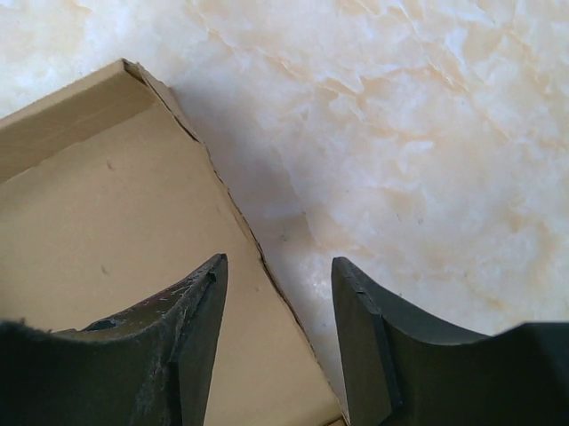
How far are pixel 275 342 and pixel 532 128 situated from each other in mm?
216

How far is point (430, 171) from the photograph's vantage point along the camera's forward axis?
0.220m

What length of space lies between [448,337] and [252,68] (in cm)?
18.7

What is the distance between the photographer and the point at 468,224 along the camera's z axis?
22.7 centimetres

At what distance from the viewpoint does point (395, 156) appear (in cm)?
21.8

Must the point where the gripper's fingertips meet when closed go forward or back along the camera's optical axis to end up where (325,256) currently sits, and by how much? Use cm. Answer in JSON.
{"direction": "forward", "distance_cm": 7.8}

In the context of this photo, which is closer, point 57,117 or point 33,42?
point 57,117

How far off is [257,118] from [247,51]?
39mm

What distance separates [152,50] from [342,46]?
0.112 m

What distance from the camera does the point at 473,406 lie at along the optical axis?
4.5 cm

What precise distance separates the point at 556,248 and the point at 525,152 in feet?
0.231

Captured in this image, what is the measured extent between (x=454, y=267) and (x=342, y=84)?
0.140 metres

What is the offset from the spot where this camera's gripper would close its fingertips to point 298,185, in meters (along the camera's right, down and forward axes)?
(0.012, -0.039, 0.070)

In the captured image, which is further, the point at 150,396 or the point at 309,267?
the point at 309,267

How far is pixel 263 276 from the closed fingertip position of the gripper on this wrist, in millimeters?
82

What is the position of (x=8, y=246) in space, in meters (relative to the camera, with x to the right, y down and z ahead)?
(-0.176, 0.019, 0.219)

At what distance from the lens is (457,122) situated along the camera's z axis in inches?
8.47

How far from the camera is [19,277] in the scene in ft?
0.730

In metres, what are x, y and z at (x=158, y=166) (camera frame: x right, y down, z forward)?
(-0.077, -0.030, 0.214)

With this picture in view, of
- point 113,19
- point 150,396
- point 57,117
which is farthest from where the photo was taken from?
point 113,19

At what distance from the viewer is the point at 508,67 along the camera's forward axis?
211 millimetres

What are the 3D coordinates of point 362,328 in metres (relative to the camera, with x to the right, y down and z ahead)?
(0.020, 0.030, 0.091)

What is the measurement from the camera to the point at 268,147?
214 millimetres

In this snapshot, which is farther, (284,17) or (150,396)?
(284,17)

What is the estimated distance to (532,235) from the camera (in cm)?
22.9

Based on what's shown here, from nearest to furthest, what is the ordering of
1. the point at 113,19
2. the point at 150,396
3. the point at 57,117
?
the point at 150,396, the point at 57,117, the point at 113,19

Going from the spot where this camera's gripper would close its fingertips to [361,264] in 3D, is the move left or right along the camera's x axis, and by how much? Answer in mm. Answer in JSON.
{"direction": "right", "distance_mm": 54}
